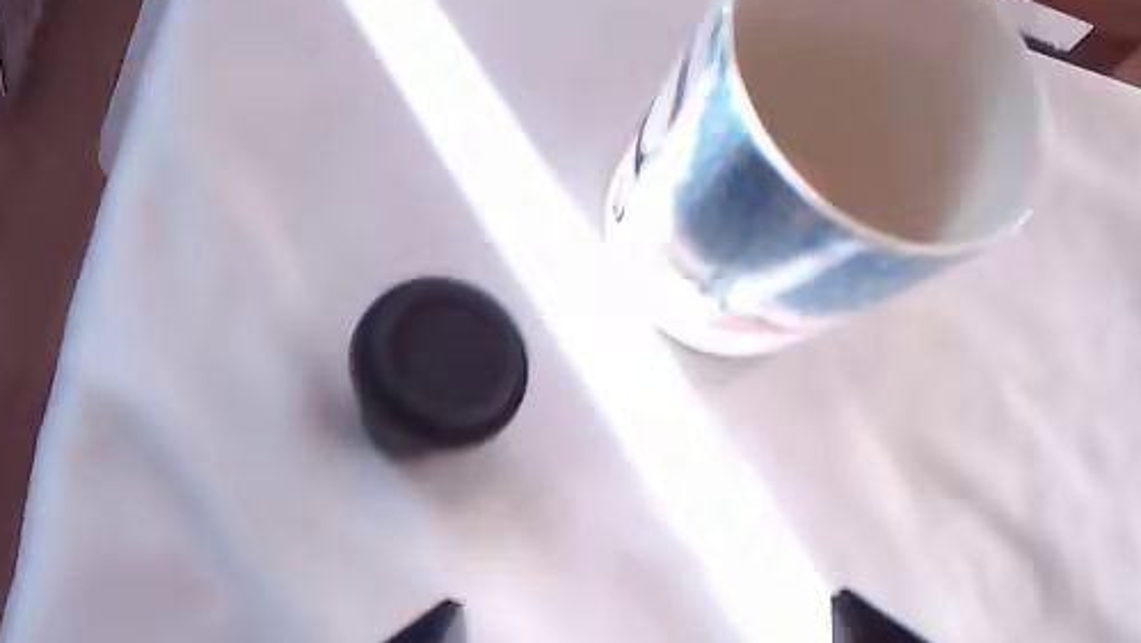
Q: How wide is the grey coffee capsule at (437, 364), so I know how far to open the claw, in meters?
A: My estimate is 0.037m.
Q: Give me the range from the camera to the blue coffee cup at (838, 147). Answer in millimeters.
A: Maybe 272mm.
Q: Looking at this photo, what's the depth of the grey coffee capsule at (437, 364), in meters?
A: Close to 0.214m.
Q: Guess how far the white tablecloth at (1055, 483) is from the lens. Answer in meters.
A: Estimated at 0.307m.
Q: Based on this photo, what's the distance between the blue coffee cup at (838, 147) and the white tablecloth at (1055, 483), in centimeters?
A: About 12.2cm, straight-line.
